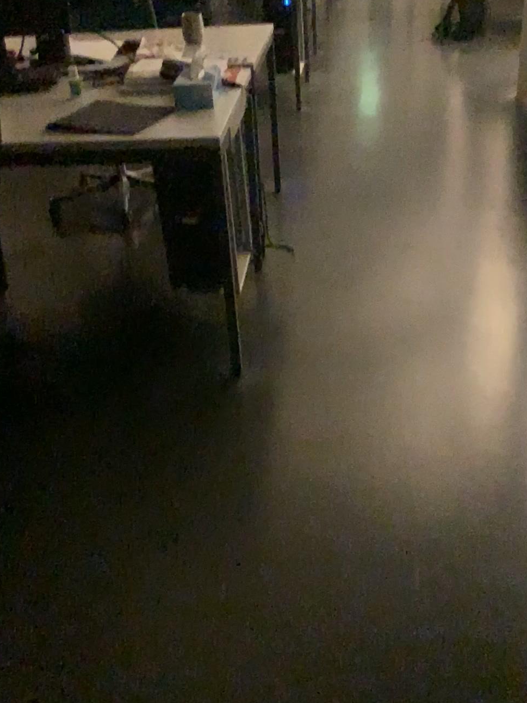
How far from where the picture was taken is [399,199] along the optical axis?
12.6 ft

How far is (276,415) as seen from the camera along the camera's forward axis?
241 cm

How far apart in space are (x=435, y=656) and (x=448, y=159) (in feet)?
10.3

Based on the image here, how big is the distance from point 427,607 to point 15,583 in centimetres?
89

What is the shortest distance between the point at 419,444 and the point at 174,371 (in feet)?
2.68

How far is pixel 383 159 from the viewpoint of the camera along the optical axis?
4.37 m

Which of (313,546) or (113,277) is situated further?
(113,277)

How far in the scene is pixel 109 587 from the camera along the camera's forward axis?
1.88 metres

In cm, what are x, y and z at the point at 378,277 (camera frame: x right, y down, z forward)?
(42, -27, 315)

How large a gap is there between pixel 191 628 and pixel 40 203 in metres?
2.79

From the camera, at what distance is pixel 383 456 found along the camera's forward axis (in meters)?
2.22

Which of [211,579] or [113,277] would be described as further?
[113,277]

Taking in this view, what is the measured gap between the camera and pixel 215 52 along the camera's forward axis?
125 inches

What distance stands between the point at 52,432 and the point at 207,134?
0.94 m

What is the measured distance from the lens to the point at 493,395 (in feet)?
7.95

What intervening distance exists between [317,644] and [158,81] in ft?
6.06

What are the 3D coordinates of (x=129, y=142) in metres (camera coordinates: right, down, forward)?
(-0.36, -0.57, 2.35)

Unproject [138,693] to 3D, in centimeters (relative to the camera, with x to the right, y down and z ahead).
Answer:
(-24, 64, 163)

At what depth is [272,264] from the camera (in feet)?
10.8

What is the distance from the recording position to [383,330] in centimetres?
279
